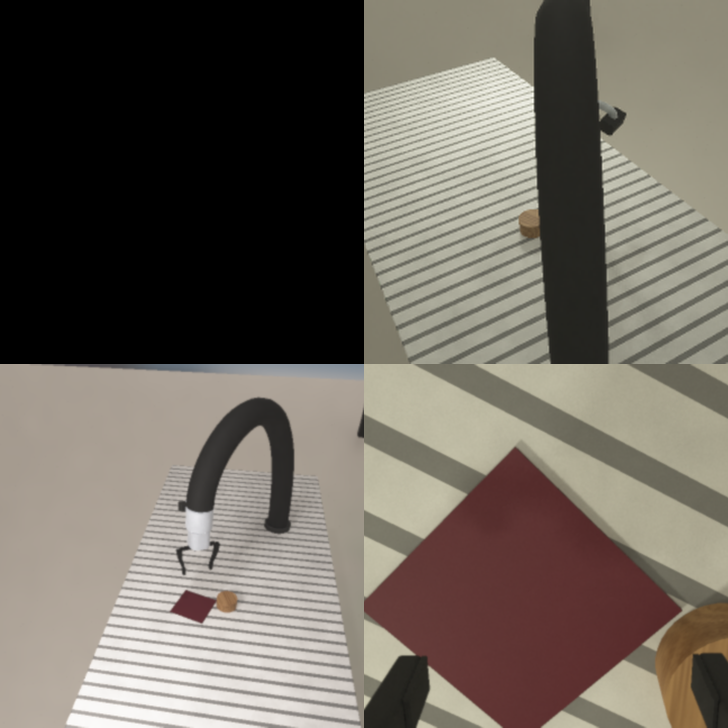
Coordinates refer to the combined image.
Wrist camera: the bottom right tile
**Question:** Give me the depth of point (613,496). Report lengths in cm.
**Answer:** 24.6 cm.

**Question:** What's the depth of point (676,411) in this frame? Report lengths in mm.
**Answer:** 233 mm.

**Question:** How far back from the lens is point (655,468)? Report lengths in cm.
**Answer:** 24.1 cm.

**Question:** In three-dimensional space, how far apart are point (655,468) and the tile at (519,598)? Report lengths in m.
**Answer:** 0.078 m.

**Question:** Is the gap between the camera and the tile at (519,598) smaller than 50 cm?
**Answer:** Yes.

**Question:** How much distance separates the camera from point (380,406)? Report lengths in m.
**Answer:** 0.236 m.

